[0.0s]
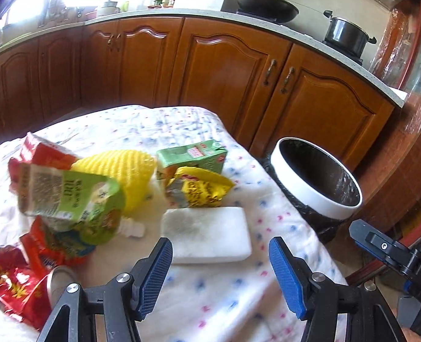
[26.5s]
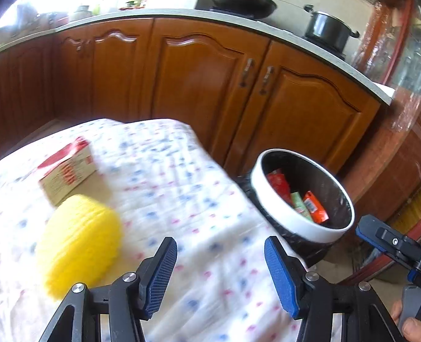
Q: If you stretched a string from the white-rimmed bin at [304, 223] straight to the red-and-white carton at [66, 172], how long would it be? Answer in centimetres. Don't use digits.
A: twenty-nine centimetres
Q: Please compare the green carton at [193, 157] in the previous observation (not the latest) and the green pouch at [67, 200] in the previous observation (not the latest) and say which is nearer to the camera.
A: the green pouch
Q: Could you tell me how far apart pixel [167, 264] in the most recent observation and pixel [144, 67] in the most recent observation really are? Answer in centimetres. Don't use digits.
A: seventy-four centimetres
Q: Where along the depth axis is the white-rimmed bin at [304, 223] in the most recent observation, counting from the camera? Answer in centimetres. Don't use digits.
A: twenty-one centimetres
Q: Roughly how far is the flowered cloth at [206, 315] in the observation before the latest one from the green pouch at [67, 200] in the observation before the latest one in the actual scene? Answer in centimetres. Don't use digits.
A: sixteen centimetres
